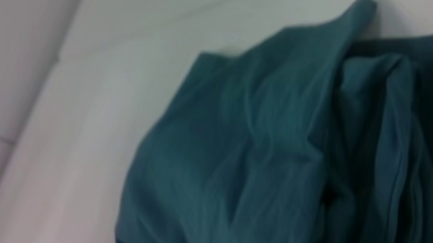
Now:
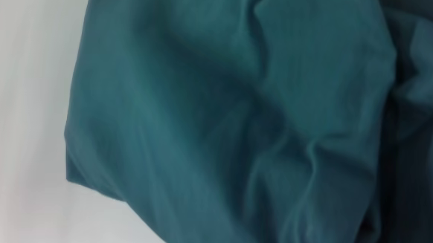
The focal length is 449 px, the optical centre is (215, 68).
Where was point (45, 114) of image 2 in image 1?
[106, 231]
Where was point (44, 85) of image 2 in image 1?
[109, 205]
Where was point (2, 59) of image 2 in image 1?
[79, 179]
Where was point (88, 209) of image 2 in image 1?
out of view
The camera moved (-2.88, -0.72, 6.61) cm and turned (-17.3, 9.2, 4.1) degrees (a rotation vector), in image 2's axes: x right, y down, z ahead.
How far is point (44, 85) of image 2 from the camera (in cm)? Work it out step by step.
In image 1: (109, 205)
Lens distortion: small
Without the rotation = (109, 205) rotated by (17.3, -9.2, -4.1) degrees = (41, 78)
Parallax in y = 78 − 85 = -7 px, too small to triangulate
Depth by eye ≈ 44.0 cm
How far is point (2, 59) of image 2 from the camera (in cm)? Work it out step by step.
In image 1: (79, 179)
Lens distortion: small
Without the rotation = (79, 179) rotated by (17.3, -9.2, -4.1) degrees = (5, 56)
Parallax in x = 5 − 2 = 3 px, too small to triangulate
Depth by eye ≈ 50.3 cm
